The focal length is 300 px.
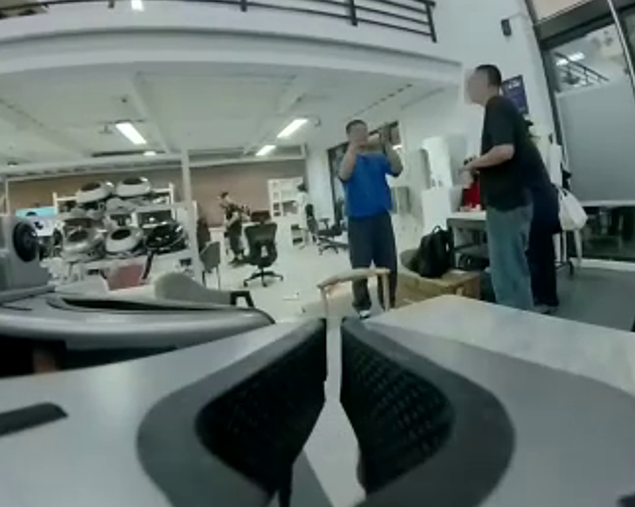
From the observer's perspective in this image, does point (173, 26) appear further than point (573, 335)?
Yes

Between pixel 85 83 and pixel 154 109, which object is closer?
pixel 85 83

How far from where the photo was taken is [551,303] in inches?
74.79

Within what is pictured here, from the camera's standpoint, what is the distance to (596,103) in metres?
1.898

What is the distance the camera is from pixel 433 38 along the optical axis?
9.798ft

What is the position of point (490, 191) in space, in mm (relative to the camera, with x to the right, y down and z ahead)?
(1028, -329, 1568)

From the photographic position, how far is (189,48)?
1922mm

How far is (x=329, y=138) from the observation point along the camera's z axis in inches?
193.72

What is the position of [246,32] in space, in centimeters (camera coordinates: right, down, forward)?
(-63.9, -181.9, 201.2)

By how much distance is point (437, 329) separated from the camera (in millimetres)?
763

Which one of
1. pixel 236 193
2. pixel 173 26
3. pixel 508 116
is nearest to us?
pixel 508 116

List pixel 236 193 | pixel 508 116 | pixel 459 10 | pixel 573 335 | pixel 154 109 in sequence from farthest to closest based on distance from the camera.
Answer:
1. pixel 236 193
2. pixel 154 109
3. pixel 459 10
4. pixel 508 116
5. pixel 573 335

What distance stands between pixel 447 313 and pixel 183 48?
2.553 meters

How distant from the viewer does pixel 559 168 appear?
2.042 meters

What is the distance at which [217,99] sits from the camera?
3445 mm

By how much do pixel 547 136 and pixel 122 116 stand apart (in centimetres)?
514.8

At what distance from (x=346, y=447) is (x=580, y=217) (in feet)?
8.959

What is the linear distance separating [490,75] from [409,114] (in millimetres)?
2743

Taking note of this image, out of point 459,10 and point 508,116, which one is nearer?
point 508,116

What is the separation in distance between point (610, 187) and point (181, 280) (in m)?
3.590

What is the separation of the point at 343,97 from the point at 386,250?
292.3cm

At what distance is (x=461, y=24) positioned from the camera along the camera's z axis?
8.672 feet

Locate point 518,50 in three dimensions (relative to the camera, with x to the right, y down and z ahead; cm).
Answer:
(209.2, -199.0, 217.2)
